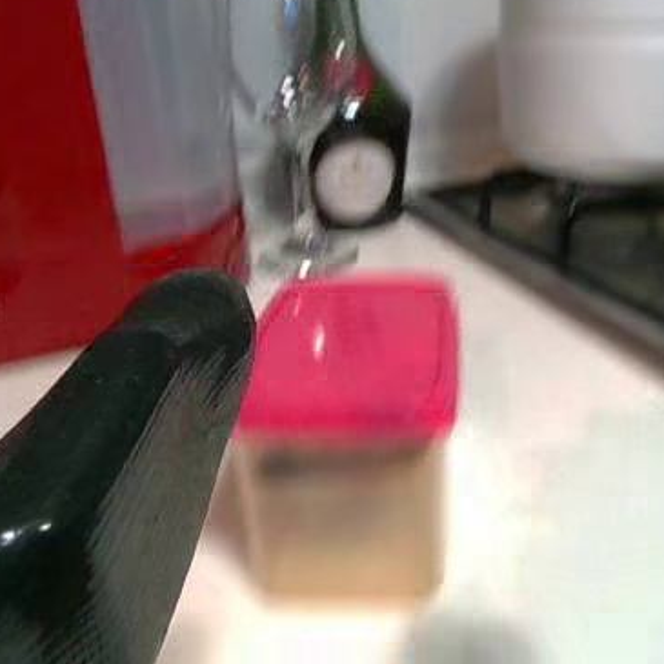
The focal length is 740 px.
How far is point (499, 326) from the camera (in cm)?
39.0
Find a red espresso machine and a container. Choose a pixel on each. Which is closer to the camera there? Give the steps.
Red espresso machine: pixel (37, 157), depth ≈ 34.1 cm
Container: pixel (348, 415), depth ≈ 18.6 cm
Depths: 18.6 < 34.1
Closer: container
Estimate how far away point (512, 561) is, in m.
0.228
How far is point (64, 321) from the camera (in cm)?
36.5
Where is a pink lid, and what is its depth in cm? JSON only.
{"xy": [355, 361], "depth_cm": 21.3}
